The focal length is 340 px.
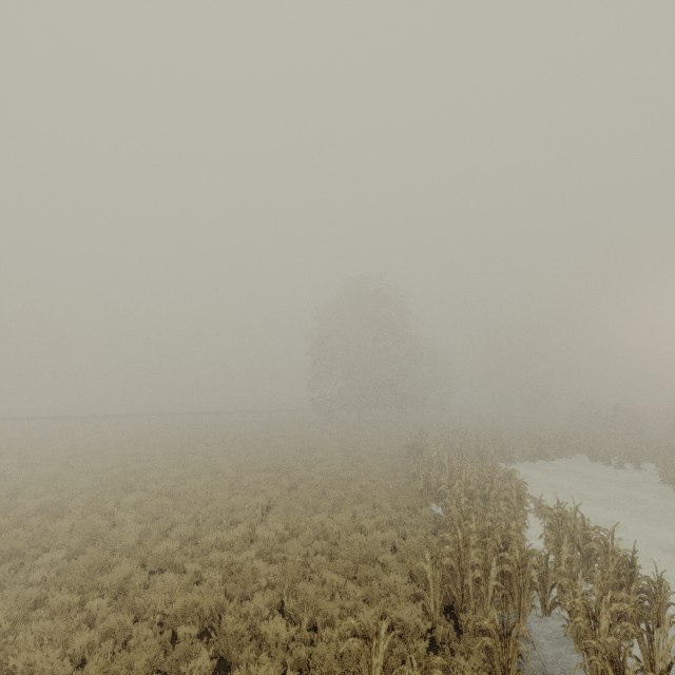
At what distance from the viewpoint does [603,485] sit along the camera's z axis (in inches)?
816

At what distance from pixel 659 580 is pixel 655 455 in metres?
23.4

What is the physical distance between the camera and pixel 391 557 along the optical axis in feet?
29.6

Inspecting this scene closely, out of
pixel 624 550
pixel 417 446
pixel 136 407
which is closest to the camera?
pixel 624 550

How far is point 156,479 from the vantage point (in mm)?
15531

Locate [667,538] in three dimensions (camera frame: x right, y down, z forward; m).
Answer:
(13.06, 7.96, 13.38)

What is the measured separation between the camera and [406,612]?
673 centimetres

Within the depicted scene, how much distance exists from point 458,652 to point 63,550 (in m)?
10.3

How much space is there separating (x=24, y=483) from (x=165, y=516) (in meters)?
8.32

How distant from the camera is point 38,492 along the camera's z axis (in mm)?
13094

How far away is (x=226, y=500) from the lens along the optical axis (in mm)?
13508

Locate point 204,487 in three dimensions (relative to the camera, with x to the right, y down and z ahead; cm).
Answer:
(-569, 640, 1438)

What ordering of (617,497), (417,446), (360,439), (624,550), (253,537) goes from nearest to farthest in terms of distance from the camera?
(624,550) < (253,537) < (617,497) < (417,446) < (360,439)

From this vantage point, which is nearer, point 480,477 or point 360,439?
point 480,477

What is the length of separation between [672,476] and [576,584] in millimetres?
16285

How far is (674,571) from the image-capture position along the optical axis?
10.8m

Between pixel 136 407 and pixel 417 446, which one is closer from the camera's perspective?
pixel 417 446

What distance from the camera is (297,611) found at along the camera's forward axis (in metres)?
7.00

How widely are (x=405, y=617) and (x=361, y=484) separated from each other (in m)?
9.56

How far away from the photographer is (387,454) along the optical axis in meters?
23.0

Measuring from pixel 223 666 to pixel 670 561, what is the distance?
1458 cm

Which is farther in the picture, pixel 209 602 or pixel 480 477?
pixel 480 477
